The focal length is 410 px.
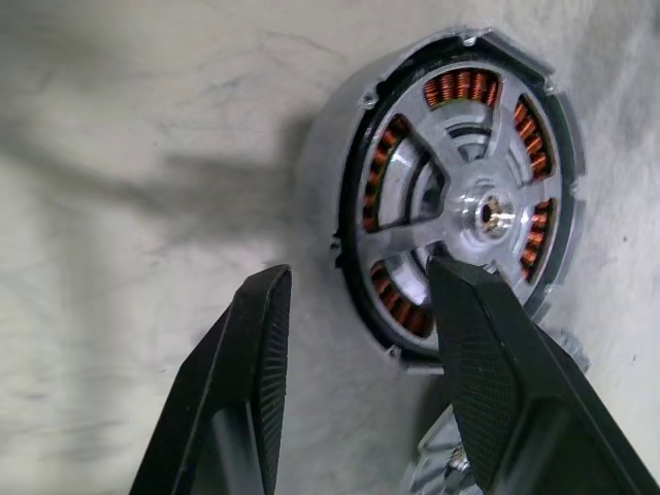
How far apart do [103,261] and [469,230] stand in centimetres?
9.9

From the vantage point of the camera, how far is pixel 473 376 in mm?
74

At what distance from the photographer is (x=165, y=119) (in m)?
0.10

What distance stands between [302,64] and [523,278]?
0.326 ft

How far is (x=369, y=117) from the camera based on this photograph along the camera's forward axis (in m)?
0.11

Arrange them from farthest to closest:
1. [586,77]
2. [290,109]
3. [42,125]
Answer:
[586,77], [290,109], [42,125]

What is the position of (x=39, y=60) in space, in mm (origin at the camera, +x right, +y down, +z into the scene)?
(-61, -40, 86)

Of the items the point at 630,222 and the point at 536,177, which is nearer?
the point at 536,177

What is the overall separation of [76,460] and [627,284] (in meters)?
0.25

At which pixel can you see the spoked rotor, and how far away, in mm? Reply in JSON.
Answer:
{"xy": [468, 211], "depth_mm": 118}

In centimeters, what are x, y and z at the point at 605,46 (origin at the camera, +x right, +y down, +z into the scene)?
(12.0, -8.6, 17.2)

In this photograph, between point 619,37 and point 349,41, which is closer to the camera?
point 349,41

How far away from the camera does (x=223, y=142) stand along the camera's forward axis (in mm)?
106

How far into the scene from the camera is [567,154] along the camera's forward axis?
139 millimetres

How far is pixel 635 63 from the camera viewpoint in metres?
0.18

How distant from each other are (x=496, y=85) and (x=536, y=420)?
10.0 centimetres

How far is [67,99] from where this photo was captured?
9.0cm

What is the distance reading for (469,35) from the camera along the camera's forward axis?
0.382ft
